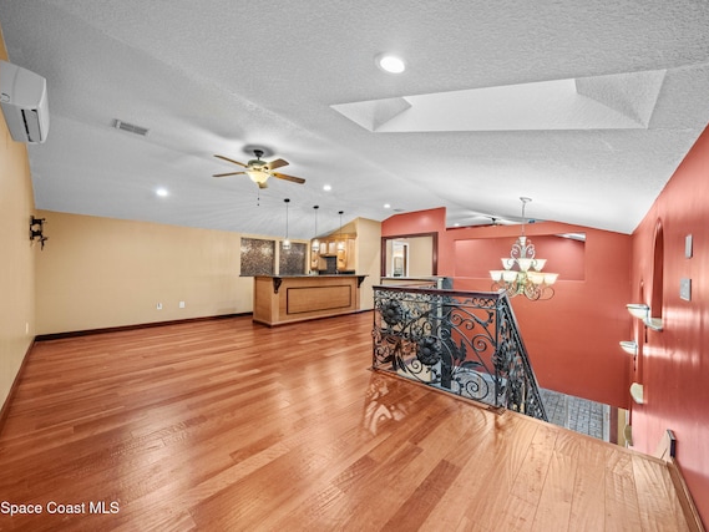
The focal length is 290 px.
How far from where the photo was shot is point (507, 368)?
2.48 meters

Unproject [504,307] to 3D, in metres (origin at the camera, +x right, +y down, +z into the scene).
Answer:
(1.31, 0.36, 2.55)

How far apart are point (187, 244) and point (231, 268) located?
3.63ft

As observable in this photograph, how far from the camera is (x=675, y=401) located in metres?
1.92

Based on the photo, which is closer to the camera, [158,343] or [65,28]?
[65,28]

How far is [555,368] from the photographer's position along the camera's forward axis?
5381 mm

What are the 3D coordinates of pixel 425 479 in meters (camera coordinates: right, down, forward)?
(0.39, 1.19, 1.61)

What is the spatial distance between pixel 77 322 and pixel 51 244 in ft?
4.42

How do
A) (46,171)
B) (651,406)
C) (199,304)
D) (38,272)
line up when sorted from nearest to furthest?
(651,406) → (46,171) → (38,272) → (199,304)

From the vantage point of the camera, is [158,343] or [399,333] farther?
[158,343]

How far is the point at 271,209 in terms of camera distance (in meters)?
6.50

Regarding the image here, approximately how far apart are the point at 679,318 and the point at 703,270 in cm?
63

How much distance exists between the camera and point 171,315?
5.92 meters

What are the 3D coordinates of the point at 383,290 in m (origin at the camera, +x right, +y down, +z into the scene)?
(0.33, 0.29, 3.37)

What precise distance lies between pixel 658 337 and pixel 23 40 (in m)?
5.32

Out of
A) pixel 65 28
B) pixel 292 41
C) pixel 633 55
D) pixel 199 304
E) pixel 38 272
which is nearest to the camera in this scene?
pixel 633 55

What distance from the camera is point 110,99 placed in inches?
96.6

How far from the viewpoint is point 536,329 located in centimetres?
568

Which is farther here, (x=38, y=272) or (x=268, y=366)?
(x=38, y=272)

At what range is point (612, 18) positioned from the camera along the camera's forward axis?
0.94 m

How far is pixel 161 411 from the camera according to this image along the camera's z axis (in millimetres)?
2298

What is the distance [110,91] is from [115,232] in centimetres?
385

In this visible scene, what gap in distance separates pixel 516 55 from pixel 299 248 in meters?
7.71
